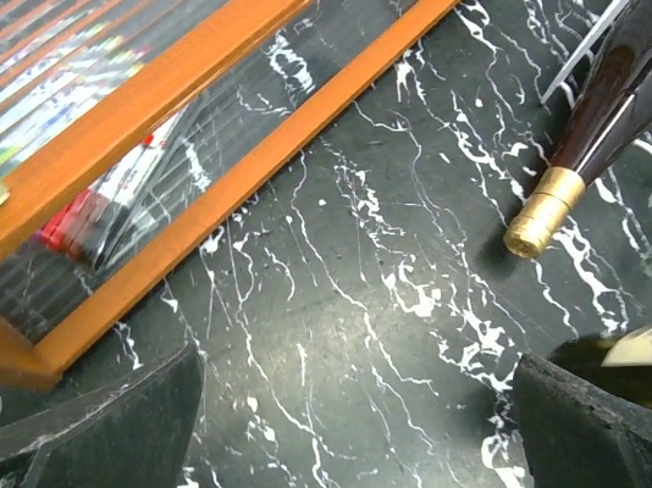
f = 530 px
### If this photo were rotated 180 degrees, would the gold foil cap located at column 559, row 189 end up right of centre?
No

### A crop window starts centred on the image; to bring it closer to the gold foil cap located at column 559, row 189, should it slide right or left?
Right

